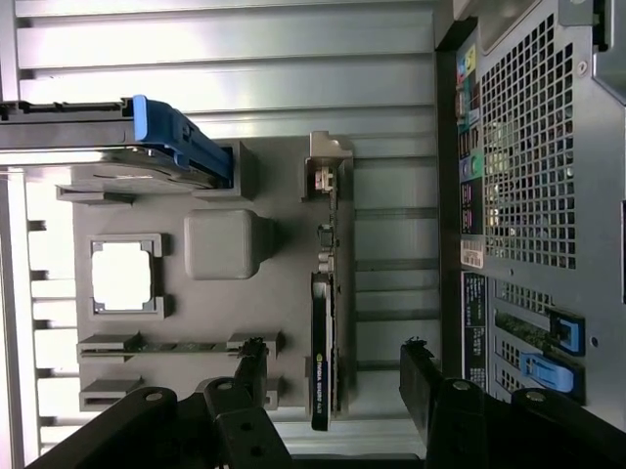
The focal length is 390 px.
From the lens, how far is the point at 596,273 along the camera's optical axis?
144mm

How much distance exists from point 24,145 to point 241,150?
0.427 feet

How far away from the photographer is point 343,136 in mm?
296

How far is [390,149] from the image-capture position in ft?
0.97

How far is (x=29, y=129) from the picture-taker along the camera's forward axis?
14.6 cm

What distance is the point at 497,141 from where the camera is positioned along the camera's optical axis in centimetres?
22.1

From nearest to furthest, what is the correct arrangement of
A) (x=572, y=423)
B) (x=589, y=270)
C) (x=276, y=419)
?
(x=572, y=423), (x=589, y=270), (x=276, y=419)

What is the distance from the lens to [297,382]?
29.9 centimetres

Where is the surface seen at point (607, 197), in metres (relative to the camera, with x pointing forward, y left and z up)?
(0.137, -0.106, 0.015)

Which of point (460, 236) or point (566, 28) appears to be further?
point (460, 236)

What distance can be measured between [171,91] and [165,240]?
0.12 metres

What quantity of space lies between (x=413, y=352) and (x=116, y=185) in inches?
7.43

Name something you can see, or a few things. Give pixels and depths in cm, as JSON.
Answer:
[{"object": "gpu", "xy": [324, 331], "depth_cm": 22.1}]

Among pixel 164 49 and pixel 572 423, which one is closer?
pixel 572 423

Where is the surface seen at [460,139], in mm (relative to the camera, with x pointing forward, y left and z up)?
(274, -106, 72)

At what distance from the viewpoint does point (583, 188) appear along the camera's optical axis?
0.489 feet

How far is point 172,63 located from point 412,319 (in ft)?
0.90

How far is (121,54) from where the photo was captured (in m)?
0.30
